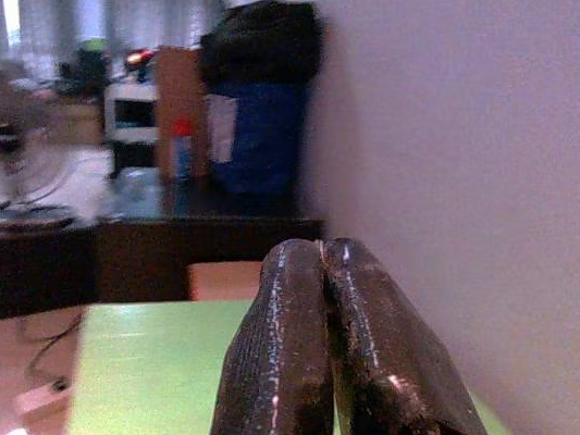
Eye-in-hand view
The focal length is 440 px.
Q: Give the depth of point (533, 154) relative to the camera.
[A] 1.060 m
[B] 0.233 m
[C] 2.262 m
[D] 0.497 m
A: D
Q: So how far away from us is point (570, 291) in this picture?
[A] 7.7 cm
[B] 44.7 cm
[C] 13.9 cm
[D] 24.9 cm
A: B
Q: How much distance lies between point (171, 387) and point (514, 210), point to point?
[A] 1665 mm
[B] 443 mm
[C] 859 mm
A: B
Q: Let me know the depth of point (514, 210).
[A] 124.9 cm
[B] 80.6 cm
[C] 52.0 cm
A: C
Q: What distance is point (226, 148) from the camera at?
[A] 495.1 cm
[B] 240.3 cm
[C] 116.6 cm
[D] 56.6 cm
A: C
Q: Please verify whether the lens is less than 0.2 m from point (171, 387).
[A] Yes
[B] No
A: B
